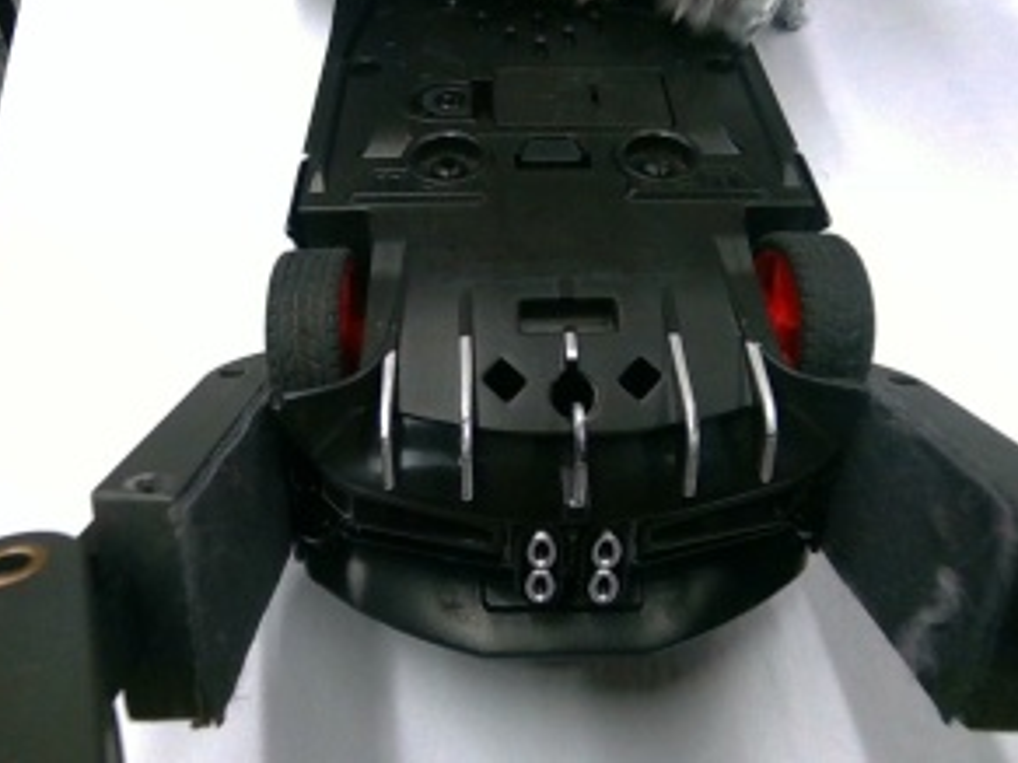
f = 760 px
What's the minimum gripper opening that fits around the black toy car at (575, 316)?
6.3cm
depth from camera for the black toy car at (575, 316)
7.9cm
